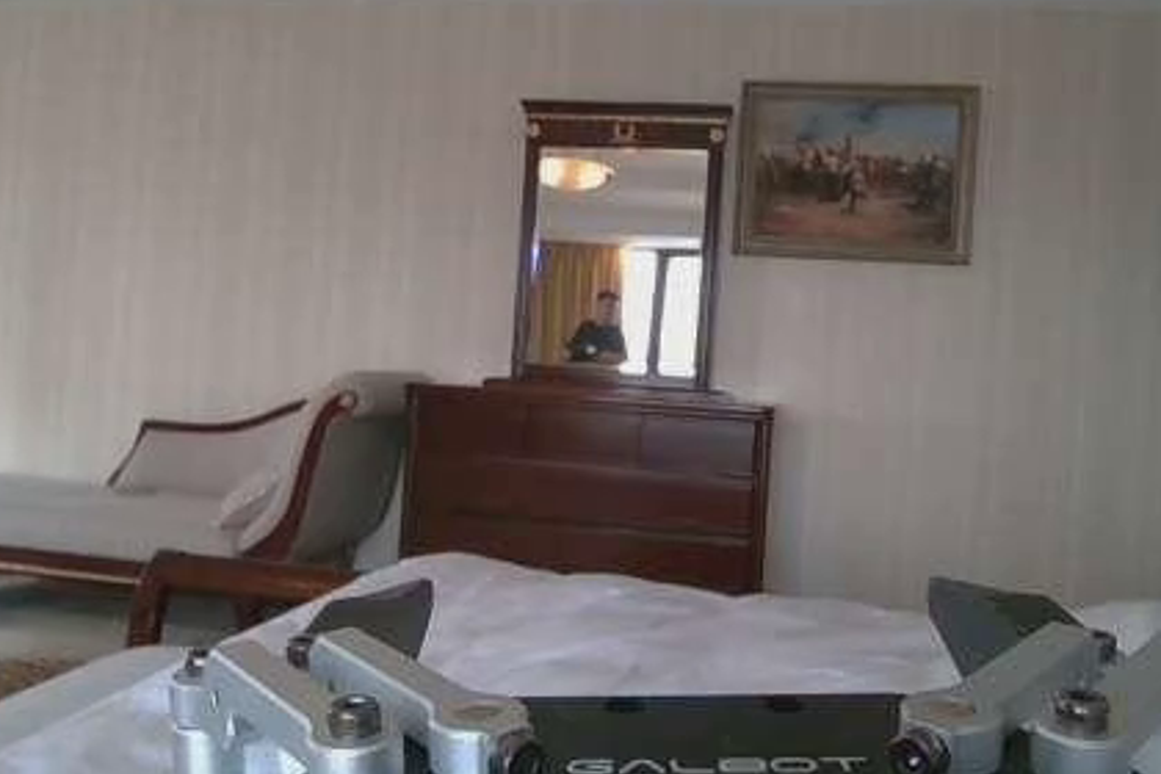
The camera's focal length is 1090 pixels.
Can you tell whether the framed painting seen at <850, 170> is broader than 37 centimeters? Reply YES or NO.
YES.
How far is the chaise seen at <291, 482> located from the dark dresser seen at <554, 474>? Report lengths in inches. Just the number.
30.5
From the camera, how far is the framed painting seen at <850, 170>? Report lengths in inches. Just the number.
143.9
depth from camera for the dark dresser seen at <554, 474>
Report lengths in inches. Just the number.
131.4
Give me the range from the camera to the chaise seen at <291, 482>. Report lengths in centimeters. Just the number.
319.0
